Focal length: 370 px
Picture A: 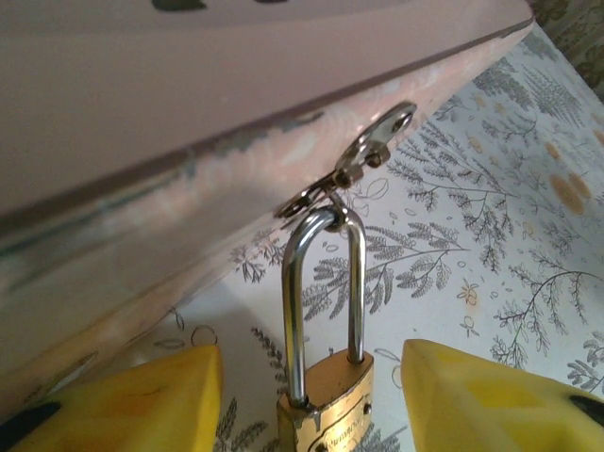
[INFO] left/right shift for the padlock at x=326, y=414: 0.3 cm to the right
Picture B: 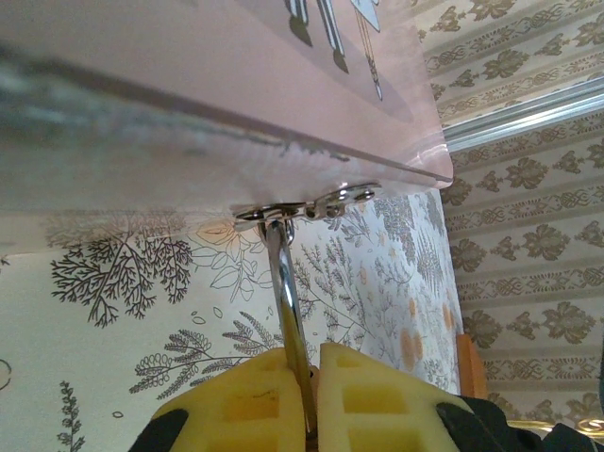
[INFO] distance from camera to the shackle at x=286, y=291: 7.4 cm
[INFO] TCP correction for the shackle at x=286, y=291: 0.6 cm to the left, then 2.8 cm up
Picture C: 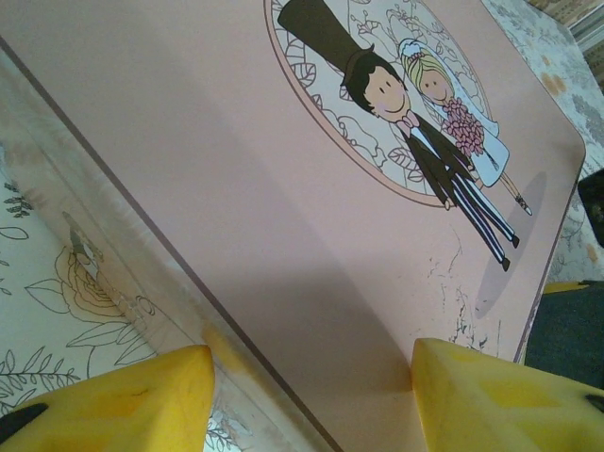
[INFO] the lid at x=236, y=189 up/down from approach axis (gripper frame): 4.2 cm up
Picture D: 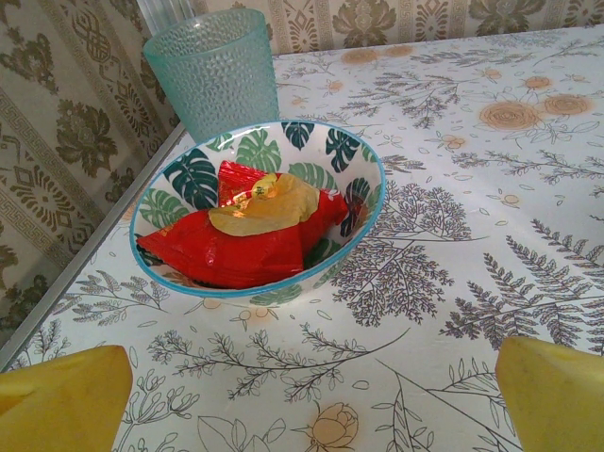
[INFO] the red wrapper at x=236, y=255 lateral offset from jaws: 3.1 cm to the left
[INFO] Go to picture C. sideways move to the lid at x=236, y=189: 1.8 cm to the left
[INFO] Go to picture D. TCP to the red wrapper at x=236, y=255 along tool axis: 6.7 cm
